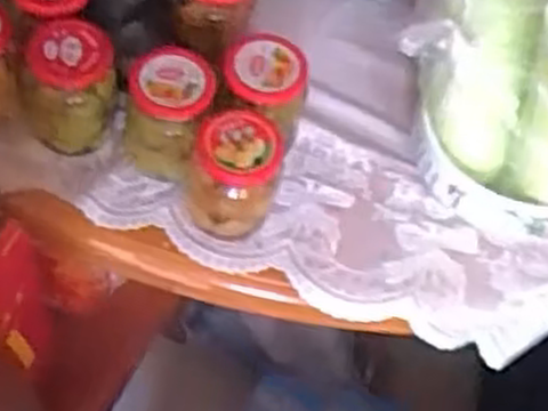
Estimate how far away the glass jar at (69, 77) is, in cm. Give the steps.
Edge pixels: (69, 17), (69, 155)
True span ≈ 12.7 cm
Span in the image = 155 - 17 = 138 px
Focal length ≈ 900 px
Distance from the camera = focal length × true span / span in the image = 900 × 12.7 / 138 = 82.8 cm
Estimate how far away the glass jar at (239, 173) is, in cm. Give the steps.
Edge pixels: (233, 108), (233, 240)
True span ≈ 11.6 cm
Span in the image = 240 - 108 = 132 px
Distance from the camera = focal length × true span / span in the image = 900 × 11.6 / 132 = 79.1 cm
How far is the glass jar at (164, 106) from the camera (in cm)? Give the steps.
Edge pixels: (169, 46), (170, 181)
True span ≈ 12.3 cm
Span in the image = √((170 - 169)² + (181 - 46)²) = 135 px
Distance from the camera = focal length × true span / span in the image = 900 × 12.3 / 135 = 82.0 cm
